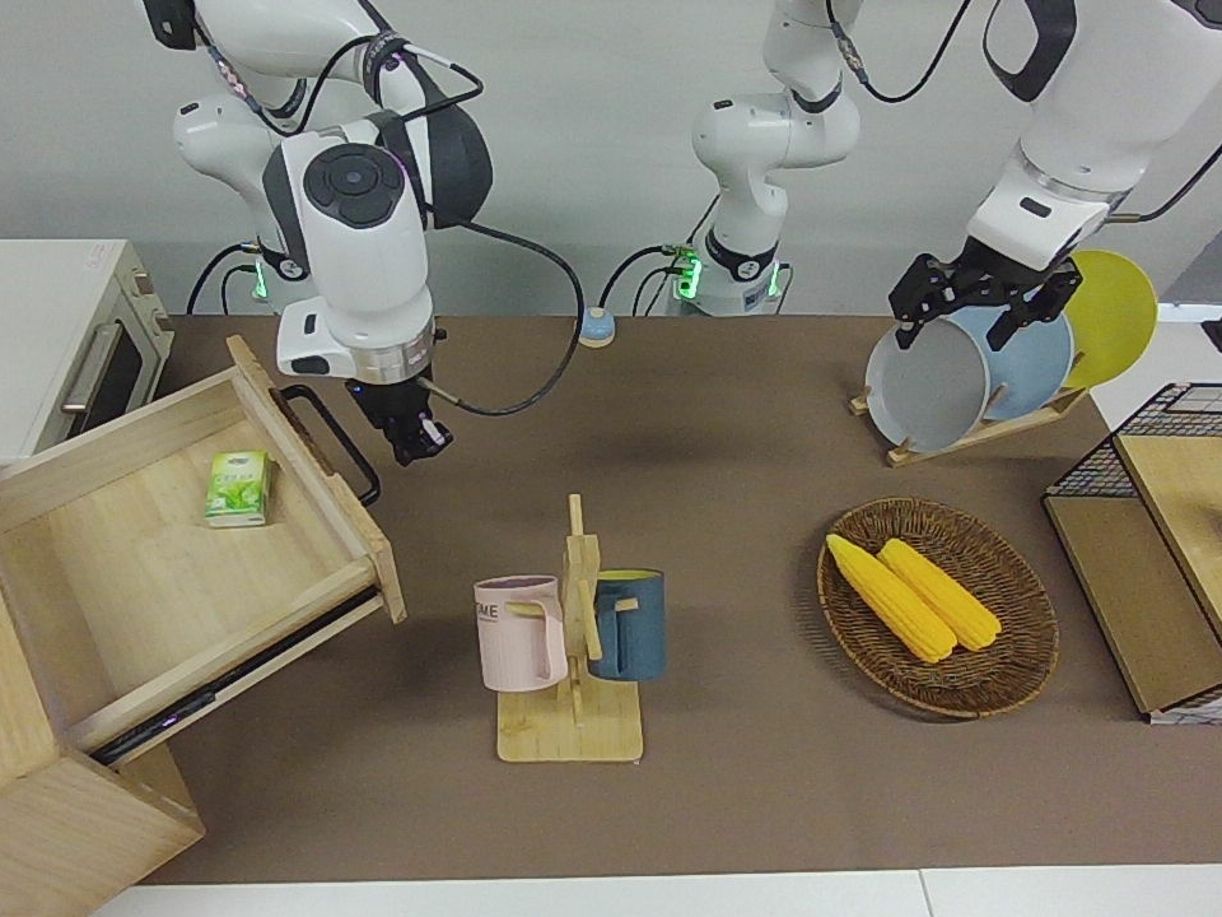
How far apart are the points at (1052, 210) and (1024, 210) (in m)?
0.019
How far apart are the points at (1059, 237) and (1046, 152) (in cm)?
6.4
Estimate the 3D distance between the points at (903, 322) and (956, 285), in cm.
6.5
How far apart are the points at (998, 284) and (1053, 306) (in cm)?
7.0
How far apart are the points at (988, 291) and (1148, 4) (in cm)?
24.1
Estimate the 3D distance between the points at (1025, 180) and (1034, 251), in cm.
6.0
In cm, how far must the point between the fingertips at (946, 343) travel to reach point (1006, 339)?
5.1
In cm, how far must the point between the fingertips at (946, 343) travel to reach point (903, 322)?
6.2
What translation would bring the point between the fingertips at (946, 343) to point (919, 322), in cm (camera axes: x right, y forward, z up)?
-4.9, -4.5, 1.2
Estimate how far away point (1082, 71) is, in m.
0.534
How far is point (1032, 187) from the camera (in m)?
0.588
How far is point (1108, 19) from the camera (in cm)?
51.5
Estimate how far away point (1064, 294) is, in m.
0.703
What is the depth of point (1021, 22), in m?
0.576
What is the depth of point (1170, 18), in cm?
48.3
